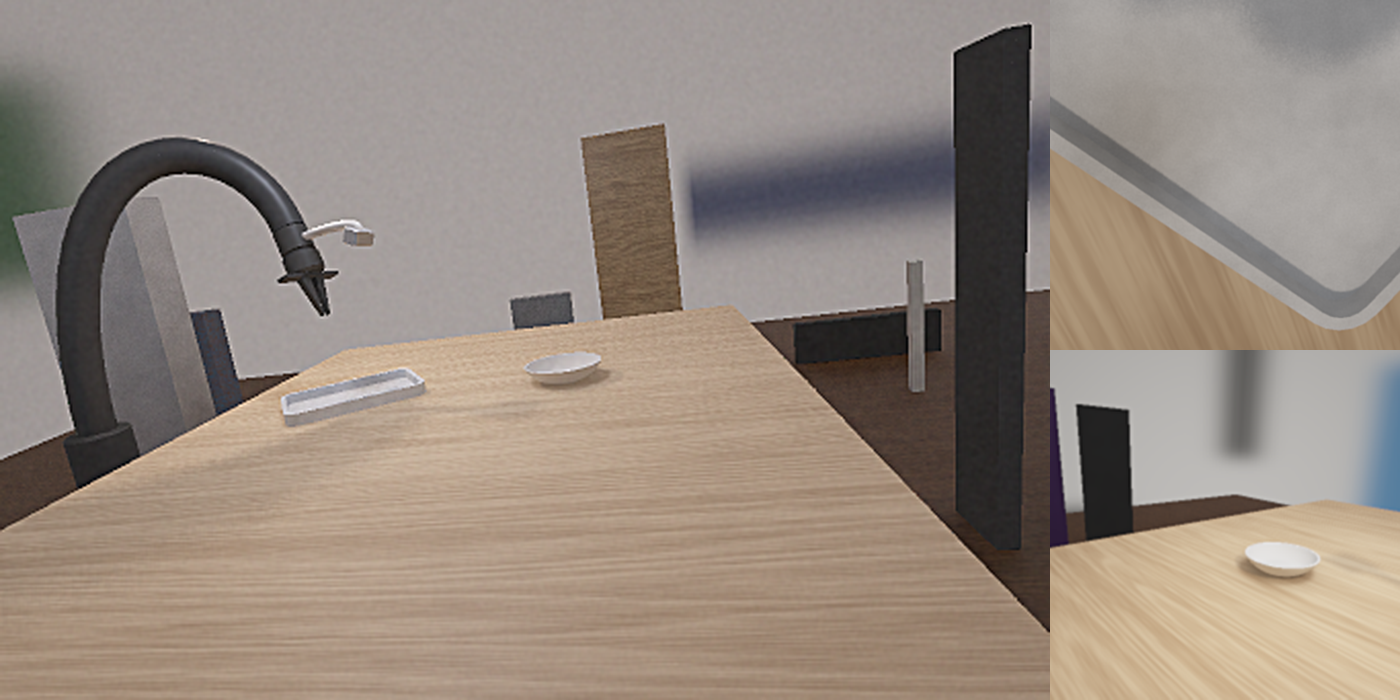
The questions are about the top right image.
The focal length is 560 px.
Q1. How much distance separates the camera from the tray near (x=1268, y=116)? I need it in mm.
A1. 240

Q2. What's the z-distance of the point at (x=1095, y=242) from the camera? I need it in mm.
A2. 263

Q3. The tray near (x=1268, y=116) from the point at (x=1150, y=51), distance? I need it in mm.
A3. 56

Q4. How far do you reckon the point at (x=1095, y=242) is from the point at (x=1383, y=18)? I need it in mm.
A4. 161

Q5. What depth would a depth sensor at the camera report for the point at (x=1339, y=213)? I need it in mm.
A5. 257

Q6. Could you estimate how far the point at (x=1383, y=18) is from the camera? I need it in mm.
A6. 225

Q7. From where this photo was taken, how far away is the point at (x=1105, y=217)? I need it in mm.
A7. 258

Q8. what is distance of the point at (x=1150, y=51) to the camera
I need it in mm.
A8. 229

